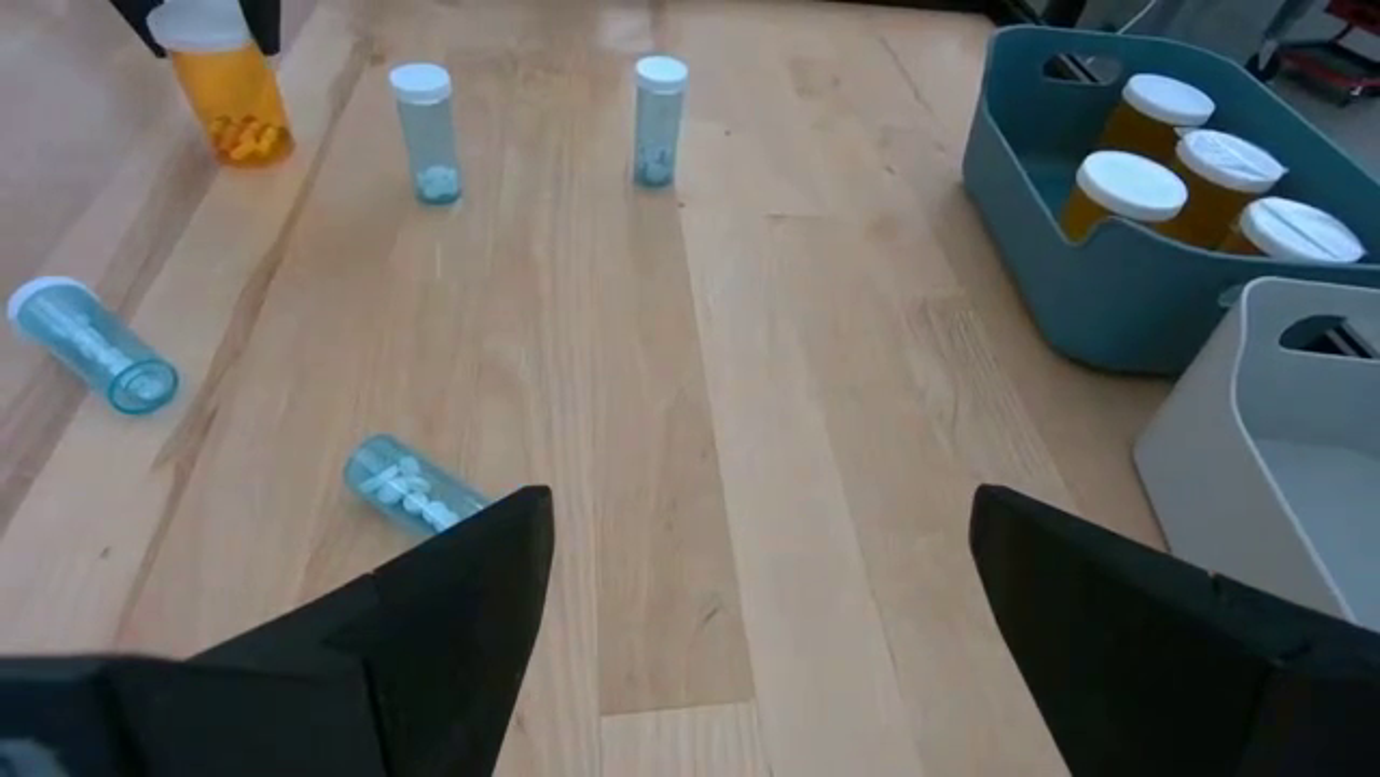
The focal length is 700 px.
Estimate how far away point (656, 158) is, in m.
0.374
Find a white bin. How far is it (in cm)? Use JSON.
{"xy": [1243, 456], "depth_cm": 22.8}
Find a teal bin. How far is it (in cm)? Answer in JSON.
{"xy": [1128, 292], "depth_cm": 28.2}
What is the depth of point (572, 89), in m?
0.446
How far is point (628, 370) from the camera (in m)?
0.295
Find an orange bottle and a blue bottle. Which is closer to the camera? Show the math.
Orange bottle: pixel (212, 76), depth ≈ 32.3 cm
Blue bottle: pixel (59, 316), depth ≈ 25.2 cm
Compare the depths: 25.2 < 32.3
Answer: blue bottle
